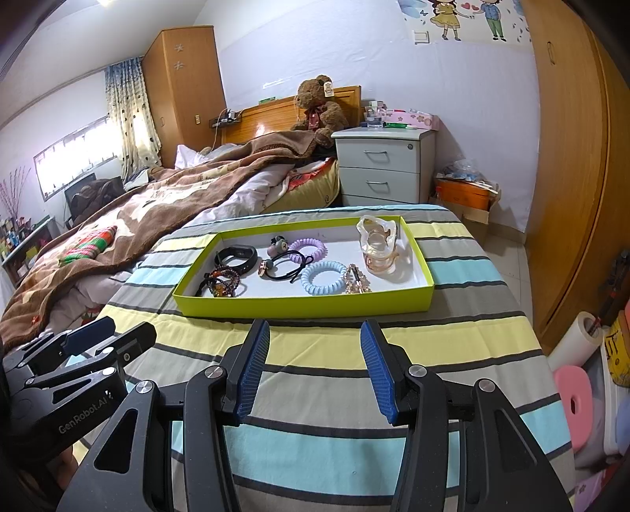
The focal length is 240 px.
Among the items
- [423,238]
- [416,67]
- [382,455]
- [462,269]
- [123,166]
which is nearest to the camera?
[382,455]

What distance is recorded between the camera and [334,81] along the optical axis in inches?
49.42

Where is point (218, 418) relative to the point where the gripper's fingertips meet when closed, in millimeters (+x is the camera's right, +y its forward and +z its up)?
(-29, -72, -9)

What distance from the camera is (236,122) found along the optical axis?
181.5 centimetres

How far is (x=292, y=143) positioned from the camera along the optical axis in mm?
1122

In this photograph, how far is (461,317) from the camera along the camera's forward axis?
0.667 ft

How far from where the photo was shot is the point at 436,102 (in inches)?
38.59

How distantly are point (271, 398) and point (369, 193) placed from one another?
103.8 centimetres

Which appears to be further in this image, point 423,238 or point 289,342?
point 423,238

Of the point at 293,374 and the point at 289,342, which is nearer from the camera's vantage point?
the point at 293,374

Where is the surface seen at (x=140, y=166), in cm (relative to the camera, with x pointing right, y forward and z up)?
(-194.2, 205.3, 111.1)

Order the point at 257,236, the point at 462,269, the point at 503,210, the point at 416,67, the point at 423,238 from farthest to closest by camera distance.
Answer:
the point at 503,210 > the point at 416,67 > the point at 257,236 > the point at 423,238 > the point at 462,269

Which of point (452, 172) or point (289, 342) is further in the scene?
point (452, 172)

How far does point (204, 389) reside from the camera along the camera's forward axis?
2.56 inches

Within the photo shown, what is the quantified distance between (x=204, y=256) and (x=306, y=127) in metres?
1.161

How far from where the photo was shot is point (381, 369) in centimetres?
8.0

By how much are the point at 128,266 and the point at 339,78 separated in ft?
5.104

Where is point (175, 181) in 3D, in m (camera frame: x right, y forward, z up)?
(-0.930, 1.383, 0.561)

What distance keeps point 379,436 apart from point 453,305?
15.1 cm

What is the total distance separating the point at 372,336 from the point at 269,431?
0.396 ft

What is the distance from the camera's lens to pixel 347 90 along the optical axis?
1165mm

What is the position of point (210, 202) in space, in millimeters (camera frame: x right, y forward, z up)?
(-378, 819, 229)

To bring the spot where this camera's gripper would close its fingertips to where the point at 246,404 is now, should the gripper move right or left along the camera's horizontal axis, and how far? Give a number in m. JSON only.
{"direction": "left", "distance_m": 0.024}

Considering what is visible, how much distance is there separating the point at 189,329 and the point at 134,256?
1.556 ft

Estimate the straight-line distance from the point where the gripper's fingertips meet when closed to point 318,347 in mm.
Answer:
88

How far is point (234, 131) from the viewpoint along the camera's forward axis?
1.892 m

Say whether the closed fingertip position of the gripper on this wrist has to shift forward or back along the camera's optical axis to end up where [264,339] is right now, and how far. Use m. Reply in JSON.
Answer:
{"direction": "back", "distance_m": 0.025}
